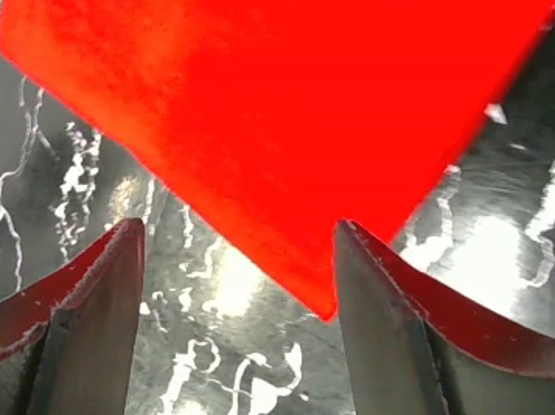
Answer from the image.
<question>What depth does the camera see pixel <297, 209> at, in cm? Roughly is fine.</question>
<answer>25 centimeters</answer>
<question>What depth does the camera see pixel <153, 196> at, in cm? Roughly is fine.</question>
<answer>32 centimeters</answer>
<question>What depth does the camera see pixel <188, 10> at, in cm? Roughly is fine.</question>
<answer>25 centimeters</answer>
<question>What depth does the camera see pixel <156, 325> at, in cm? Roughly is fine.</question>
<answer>34 centimeters</answer>
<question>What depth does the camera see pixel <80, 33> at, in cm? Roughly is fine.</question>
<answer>28 centimeters</answer>
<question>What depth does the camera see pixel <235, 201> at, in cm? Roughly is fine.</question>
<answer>26 centimeters</answer>
